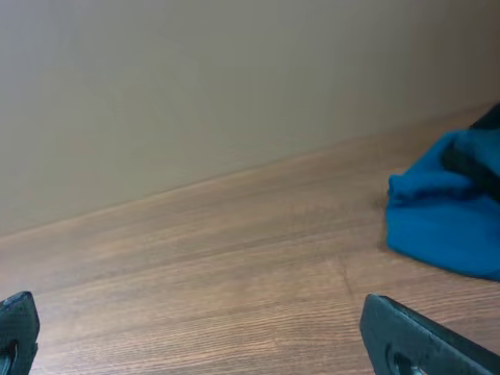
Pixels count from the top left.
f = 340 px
<question>In this wrist-cam shot, is the cloth at [450, 224] right of the fingers? Reply YES or NO.</question>
<answer>YES</answer>
<question>Would the gripper still be short of the cloth at [450, 224] after advancing 160 mm in the direction it points? Reply YES or NO.</question>
<answer>YES</answer>
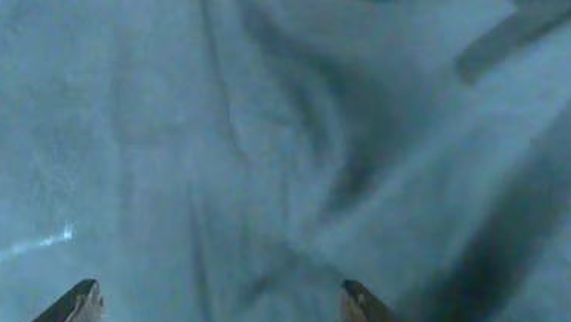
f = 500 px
<question>Would the gripper still be short of the dark fabric at [215, 80] after advancing 230 mm in the direction it points? Reply YES or NO.</question>
<answer>NO</answer>
